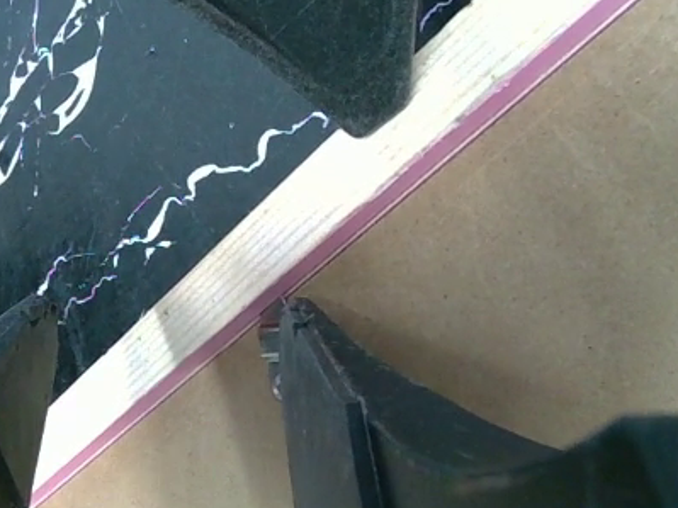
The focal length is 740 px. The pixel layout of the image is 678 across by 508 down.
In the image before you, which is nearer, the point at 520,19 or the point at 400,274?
the point at 520,19

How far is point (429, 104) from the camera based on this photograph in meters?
0.130

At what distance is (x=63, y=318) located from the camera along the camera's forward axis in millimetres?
214

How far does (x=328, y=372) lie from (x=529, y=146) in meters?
0.057

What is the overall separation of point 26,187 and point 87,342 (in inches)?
2.28

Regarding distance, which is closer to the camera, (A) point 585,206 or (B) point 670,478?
(B) point 670,478

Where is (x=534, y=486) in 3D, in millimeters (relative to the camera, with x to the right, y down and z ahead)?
(11, 13, 46)

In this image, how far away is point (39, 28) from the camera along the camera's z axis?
22.4 centimetres

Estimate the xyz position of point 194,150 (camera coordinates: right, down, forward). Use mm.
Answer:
(-37, -27, 187)

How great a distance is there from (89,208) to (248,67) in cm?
6.8

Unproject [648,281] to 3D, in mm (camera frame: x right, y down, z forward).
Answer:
(46, 4, 123)

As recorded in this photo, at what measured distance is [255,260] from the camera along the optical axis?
153 mm

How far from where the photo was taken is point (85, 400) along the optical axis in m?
0.183

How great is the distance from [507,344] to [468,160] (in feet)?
0.108

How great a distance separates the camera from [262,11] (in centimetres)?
11.4

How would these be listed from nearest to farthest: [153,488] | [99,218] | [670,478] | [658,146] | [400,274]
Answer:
[670,478], [658,146], [400,274], [153,488], [99,218]

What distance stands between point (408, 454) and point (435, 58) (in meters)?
0.079

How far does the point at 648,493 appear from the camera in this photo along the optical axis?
37 millimetres

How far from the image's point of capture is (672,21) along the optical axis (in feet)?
0.398

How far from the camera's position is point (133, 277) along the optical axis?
0.649 ft

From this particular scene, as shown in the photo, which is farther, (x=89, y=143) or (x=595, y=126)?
(x=89, y=143)

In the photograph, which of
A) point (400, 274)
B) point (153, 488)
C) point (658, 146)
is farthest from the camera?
point (153, 488)

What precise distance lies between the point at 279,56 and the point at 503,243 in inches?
1.99
